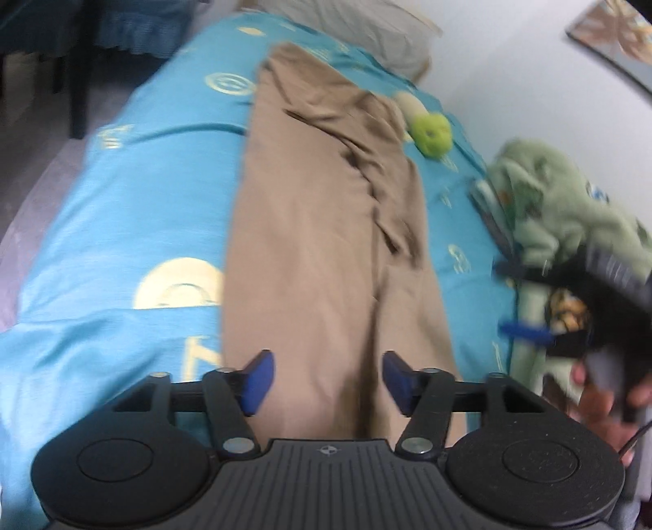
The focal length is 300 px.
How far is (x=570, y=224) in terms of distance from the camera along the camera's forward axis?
1.562 ft

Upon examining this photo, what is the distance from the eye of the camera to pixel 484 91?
3.481 ft

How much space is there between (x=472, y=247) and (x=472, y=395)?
0.488 metres

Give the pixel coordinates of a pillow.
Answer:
[366, 29]

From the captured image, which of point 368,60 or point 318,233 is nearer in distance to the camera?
point 318,233

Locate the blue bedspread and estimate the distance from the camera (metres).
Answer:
(122,228), 0.192 metres

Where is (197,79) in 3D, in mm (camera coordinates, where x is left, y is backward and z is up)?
(197, -341, 304)

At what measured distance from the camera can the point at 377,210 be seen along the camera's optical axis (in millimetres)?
352

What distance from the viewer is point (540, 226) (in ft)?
1.728

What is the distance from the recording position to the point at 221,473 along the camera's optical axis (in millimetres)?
50

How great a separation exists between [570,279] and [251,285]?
23.8cm

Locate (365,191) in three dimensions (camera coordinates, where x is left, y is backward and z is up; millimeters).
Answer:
(-43, -365, 116)

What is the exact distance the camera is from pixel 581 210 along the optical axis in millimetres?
449

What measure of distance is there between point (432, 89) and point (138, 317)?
60.35 inches

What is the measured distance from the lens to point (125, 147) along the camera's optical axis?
0.748 ft

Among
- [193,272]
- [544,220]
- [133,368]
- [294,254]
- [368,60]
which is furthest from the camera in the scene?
[368,60]

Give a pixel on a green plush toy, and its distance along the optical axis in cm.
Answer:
(431,133), 62.7 cm

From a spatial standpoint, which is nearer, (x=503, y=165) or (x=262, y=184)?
(x=262, y=184)

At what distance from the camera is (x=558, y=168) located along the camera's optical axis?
0.484 meters

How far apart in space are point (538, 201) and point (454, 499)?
2.145ft
